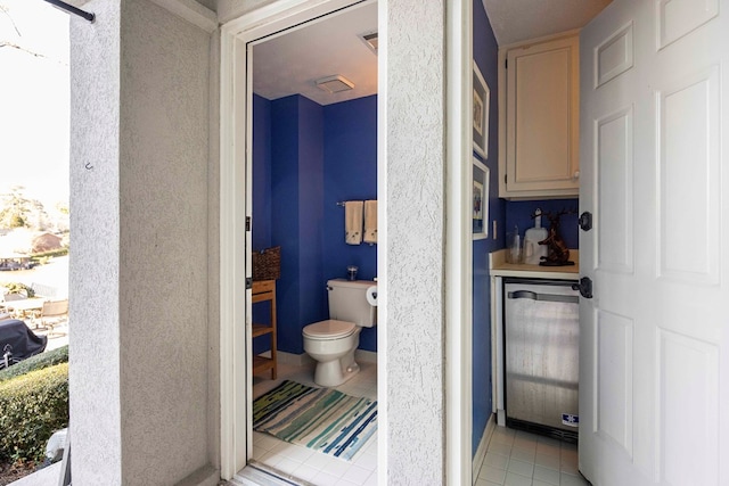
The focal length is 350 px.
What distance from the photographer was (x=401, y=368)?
113cm

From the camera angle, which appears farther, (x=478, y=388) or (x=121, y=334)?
(x=478, y=388)

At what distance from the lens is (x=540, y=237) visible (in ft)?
7.70

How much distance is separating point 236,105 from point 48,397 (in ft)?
5.06

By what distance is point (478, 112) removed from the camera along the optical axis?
1.70 m

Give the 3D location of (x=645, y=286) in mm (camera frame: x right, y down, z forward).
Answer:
(1008, 155, 1250)

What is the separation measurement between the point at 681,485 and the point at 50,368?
2.43 m

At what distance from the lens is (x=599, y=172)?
148cm

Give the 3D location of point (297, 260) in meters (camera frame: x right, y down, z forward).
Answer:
(-0.59, 0.15, 3.10)

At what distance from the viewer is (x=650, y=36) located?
123 centimetres

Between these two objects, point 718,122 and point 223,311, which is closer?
point 718,122

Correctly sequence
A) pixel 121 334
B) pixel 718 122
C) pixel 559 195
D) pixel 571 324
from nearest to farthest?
1. pixel 718 122
2. pixel 121 334
3. pixel 571 324
4. pixel 559 195

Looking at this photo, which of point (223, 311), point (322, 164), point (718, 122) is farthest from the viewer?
point (322, 164)

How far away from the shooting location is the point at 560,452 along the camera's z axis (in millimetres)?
1814

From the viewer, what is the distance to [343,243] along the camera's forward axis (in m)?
3.29

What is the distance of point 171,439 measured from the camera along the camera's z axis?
4.70 ft

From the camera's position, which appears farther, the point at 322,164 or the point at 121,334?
the point at 322,164

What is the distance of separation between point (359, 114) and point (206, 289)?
2250 millimetres

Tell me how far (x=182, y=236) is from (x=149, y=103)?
1.74 feet

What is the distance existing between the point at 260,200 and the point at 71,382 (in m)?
1.97

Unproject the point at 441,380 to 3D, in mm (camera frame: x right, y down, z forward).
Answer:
(239, 428, 1081)

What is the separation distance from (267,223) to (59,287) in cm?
182

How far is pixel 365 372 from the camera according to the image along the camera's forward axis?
9.59 ft
